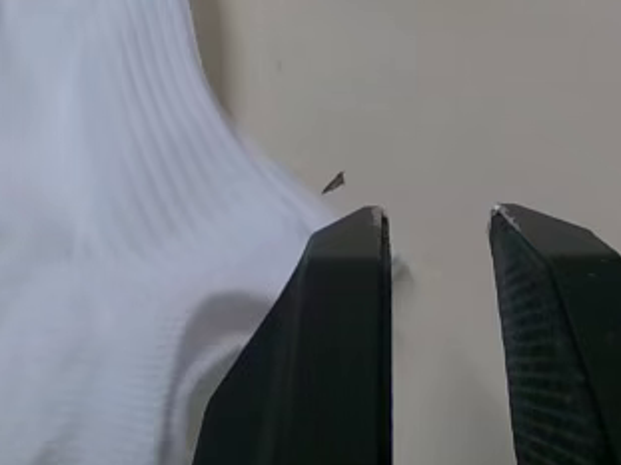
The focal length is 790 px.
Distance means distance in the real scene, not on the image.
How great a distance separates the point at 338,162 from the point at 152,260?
0.048 metres

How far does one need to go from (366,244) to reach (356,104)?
11.7 cm

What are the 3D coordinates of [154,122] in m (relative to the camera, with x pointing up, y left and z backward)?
(0.027, 0.037, -0.190)

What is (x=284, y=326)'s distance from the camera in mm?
71

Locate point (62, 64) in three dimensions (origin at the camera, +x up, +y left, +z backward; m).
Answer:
(0.046, 0.067, -0.214)

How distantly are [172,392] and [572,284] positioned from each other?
8.1 centimetres

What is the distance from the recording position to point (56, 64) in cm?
21.5

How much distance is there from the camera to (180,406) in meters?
0.132

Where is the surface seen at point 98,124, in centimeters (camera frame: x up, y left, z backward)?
(2.7, 5.1, -19.3)

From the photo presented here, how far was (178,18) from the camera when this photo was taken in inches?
8.19

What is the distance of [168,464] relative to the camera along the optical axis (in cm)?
13.0

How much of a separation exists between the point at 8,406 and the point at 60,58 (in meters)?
0.110

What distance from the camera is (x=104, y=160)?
186mm

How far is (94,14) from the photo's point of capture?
0.219m

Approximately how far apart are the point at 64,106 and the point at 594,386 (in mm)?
171

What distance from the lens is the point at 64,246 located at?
0.570 ft

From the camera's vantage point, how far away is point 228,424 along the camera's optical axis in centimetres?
6.6
